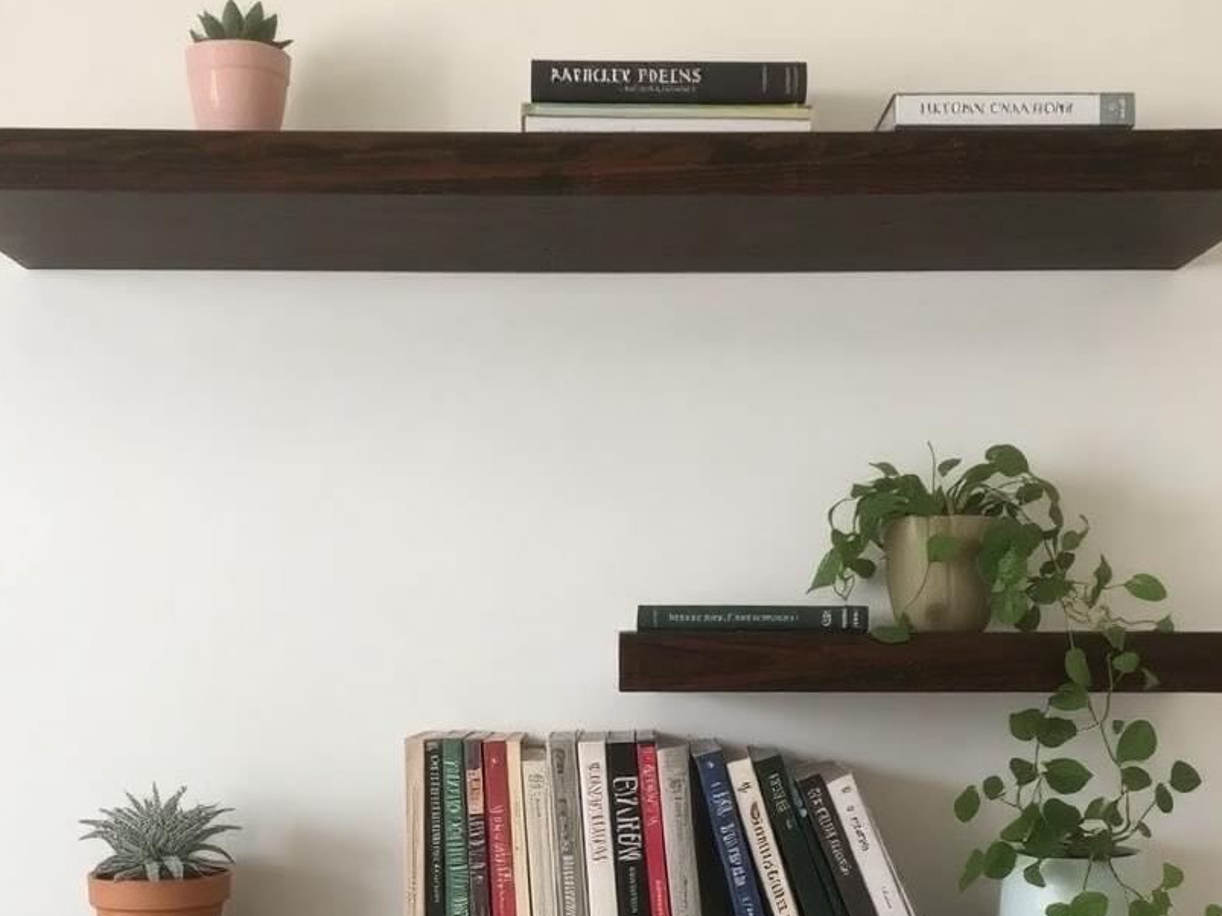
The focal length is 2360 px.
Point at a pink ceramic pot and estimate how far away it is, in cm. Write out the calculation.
Pixel: (238, 84)
Edges: (187, 73), (283, 93)
Size in pixels = sqrt((283 - 187)^2 + (93 - 73)^2) = 98 px
Actual size: about 7.4 cm
Distance from the camera = focal length * actual size / size in pixels = 2360 * 7.4 / 98 = 178.2 cm
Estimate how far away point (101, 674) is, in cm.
193.7
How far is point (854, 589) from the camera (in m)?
1.931
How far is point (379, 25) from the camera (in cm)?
190.1
